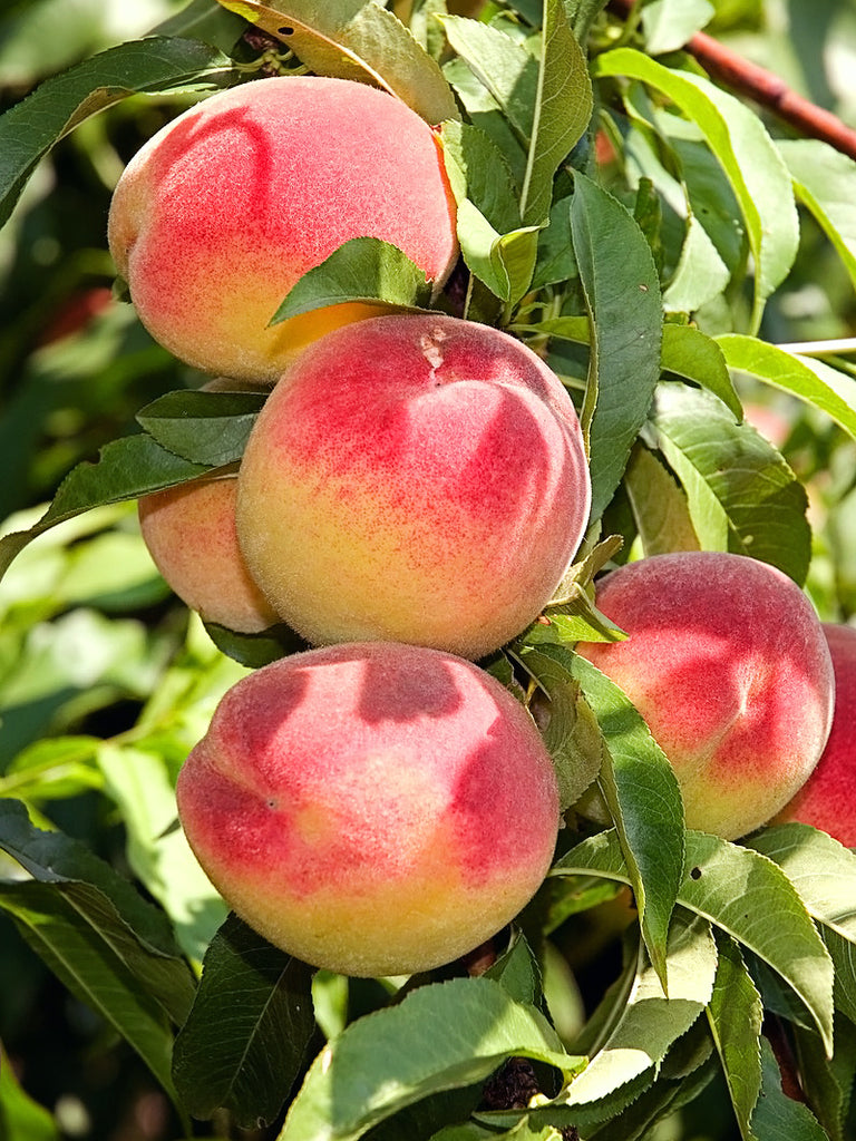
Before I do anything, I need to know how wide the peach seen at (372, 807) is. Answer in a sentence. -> My estimate is 2.9 inches.
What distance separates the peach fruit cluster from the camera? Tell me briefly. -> Maybe 17.1 inches.
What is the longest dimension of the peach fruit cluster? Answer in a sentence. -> I'd say 7.1 inches.
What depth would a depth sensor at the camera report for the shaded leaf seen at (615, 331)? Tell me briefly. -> Around 19.0 inches.
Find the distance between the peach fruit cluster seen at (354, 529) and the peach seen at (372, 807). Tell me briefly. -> Estimated: 2.3 inches.
